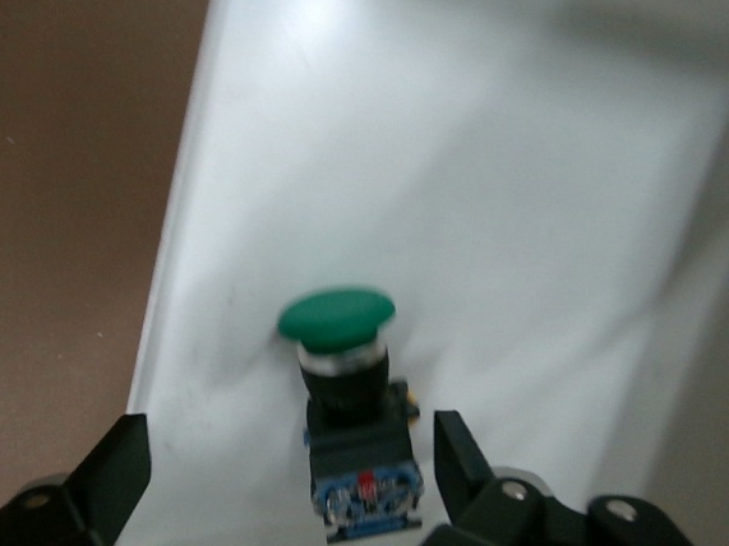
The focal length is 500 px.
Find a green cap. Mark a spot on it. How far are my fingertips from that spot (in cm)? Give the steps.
Where the fingertips would meet: at (291, 421), depth ≈ 16.4 cm
Green cap: at (338, 319), depth ≈ 21.2 cm
Forward = object depth - fingertip depth = 21.2 - 16.4 = 4.8 cm
Right of the fingertips ≈ 1.7 cm
Down from the fingertips ≈ -2.6 cm
Straight-line distance = sqrt(forward^2 + right^2 + down^2) = sqrt(4.8^2 + 1.7^2 + (-2.6)^2) = 5.7 cm
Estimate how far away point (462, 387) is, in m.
0.257
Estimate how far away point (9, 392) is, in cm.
26.9
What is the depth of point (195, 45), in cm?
24.3
